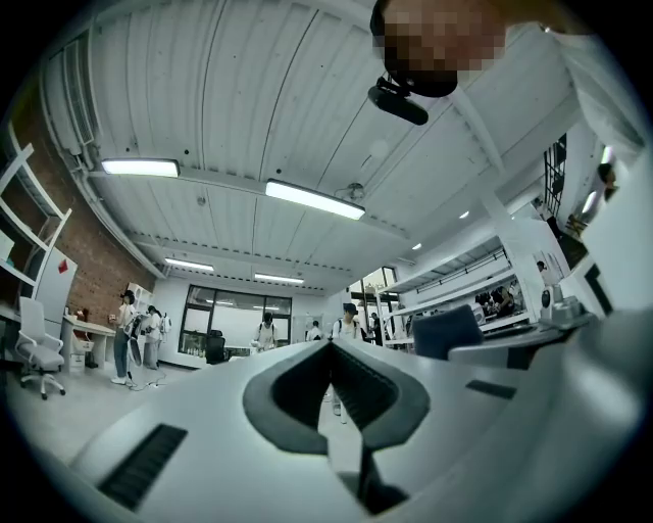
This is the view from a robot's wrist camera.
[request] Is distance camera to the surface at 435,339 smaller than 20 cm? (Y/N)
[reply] Y
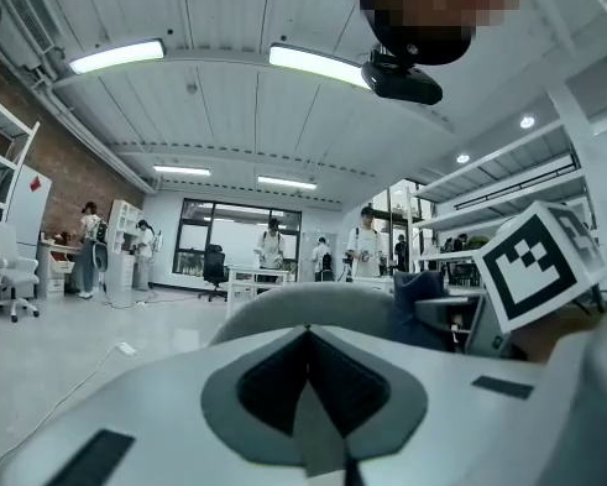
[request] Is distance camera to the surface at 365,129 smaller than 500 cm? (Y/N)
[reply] Y
